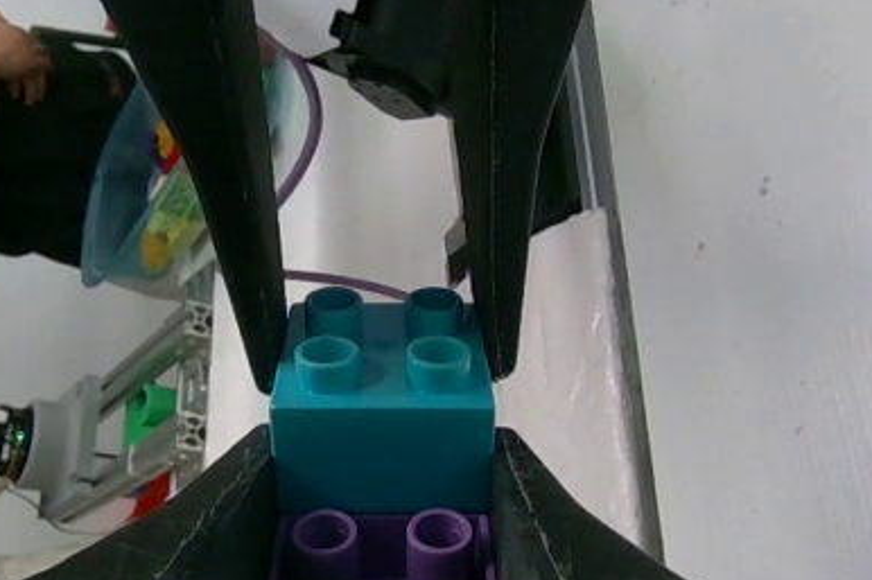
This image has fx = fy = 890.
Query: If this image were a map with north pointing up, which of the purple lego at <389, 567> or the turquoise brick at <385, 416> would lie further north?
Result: The turquoise brick.
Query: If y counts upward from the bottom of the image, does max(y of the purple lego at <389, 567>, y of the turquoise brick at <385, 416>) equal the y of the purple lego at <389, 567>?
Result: No.
